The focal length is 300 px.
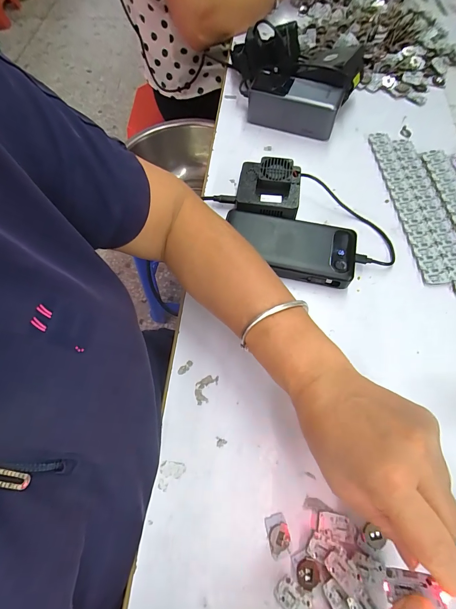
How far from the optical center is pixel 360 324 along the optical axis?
347mm

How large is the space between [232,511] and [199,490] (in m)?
0.034

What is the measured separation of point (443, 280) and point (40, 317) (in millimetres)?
406

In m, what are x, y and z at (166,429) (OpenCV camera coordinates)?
(-0.060, 0.122, 0.292)

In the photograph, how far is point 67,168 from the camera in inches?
7.46

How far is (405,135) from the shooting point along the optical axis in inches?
18.44

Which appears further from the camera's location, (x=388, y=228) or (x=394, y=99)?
(x=394, y=99)

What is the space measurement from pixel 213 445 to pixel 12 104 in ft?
0.948

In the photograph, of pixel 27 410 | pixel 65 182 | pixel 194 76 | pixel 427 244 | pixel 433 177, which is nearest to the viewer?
pixel 27 410

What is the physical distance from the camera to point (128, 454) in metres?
0.229

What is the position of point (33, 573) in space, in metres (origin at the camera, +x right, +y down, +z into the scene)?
(-0.101, 0.140, 0.156)

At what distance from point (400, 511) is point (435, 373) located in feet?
0.684

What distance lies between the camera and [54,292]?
177mm

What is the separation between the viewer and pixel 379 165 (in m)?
0.437

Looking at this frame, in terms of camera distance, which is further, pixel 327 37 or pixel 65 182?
pixel 327 37

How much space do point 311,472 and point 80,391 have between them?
0.696 feet

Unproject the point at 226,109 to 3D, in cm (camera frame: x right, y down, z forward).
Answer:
(-0.3, -32.7, 50.4)

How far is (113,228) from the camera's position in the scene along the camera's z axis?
0.220 m

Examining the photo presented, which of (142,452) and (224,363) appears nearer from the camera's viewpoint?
(142,452)

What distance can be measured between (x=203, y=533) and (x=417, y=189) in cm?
48.0

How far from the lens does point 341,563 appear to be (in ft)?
0.779

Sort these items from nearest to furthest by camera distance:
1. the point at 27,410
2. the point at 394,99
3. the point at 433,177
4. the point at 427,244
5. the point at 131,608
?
the point at 27,410 < the point at 131,608 < the point at 427,244 < the point at 433,177 < the point at 394,99

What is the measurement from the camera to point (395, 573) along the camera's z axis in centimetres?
18.0
